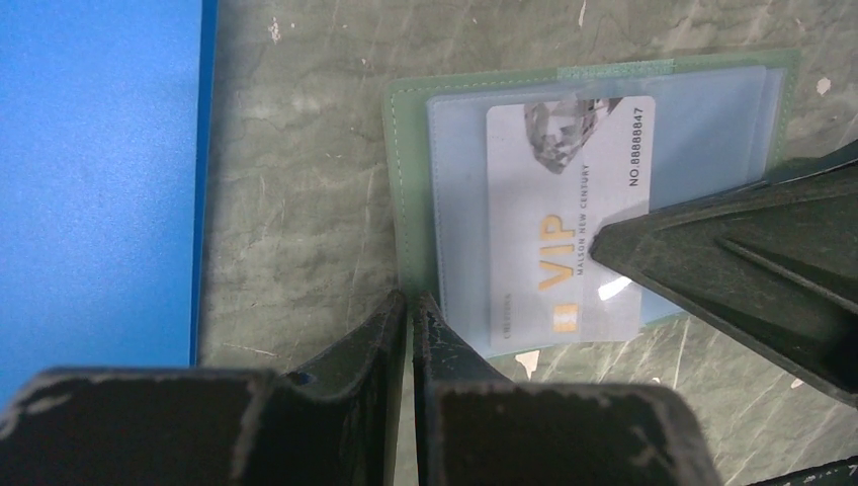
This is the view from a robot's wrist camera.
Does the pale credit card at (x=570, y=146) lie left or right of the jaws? right
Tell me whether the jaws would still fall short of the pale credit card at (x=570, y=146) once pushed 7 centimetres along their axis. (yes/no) no
